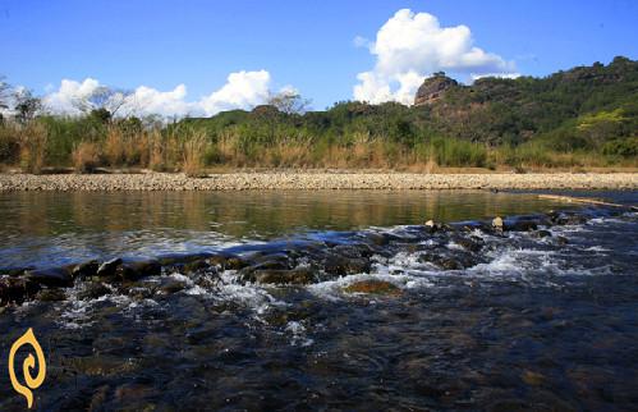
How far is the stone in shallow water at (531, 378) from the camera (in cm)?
336.1
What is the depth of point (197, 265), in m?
6.066
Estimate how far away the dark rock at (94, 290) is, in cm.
495.3
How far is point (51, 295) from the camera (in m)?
4.762
